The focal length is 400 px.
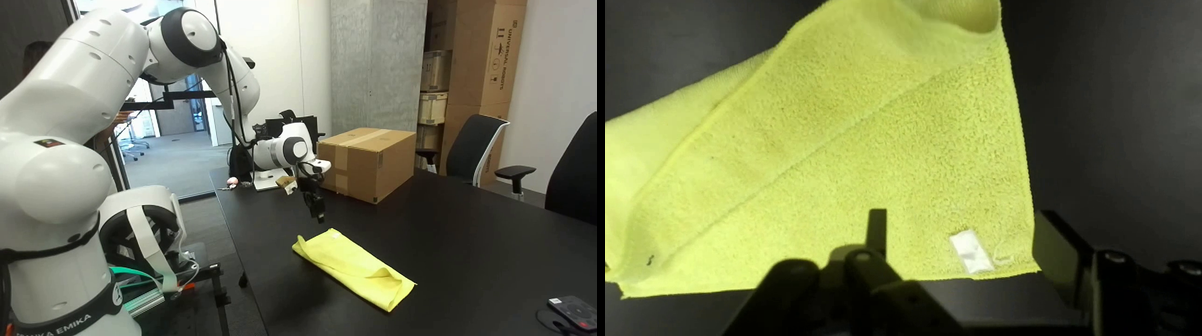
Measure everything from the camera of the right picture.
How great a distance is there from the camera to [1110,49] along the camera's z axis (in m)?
0.222

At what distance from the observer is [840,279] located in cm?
11.7

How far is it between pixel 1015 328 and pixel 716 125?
236mm

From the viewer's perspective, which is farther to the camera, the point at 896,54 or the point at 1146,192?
the point at 1146,192

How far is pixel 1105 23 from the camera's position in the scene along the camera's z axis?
21.6 cm

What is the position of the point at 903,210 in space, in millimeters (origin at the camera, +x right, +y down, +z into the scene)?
(-1, 29, 273)

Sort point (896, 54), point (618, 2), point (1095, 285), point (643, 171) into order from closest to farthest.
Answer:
point (1095, 285) → point (896, 54) → point (618, 2) → point (643, 171)

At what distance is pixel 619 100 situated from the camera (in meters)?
0.285

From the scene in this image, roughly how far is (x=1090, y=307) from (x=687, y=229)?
29.4 cm

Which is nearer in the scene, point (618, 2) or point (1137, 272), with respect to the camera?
point (1137, 272)

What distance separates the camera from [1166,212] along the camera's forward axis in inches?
10.12

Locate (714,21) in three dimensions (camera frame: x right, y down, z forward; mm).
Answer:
(-118, -92, 249)

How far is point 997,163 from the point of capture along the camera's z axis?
0.252 m

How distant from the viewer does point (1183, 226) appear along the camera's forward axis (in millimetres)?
260

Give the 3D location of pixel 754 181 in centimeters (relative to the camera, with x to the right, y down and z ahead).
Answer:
(-10.4, 0.9, 27.7)

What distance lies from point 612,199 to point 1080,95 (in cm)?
34.5

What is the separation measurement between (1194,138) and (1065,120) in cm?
7.1

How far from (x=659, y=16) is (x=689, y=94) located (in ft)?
0.165

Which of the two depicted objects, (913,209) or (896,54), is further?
(913,209)

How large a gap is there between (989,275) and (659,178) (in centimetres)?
25.0

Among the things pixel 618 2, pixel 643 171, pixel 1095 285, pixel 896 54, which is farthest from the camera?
pixel 643 171

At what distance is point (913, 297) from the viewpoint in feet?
0.310

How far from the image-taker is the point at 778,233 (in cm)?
29.5
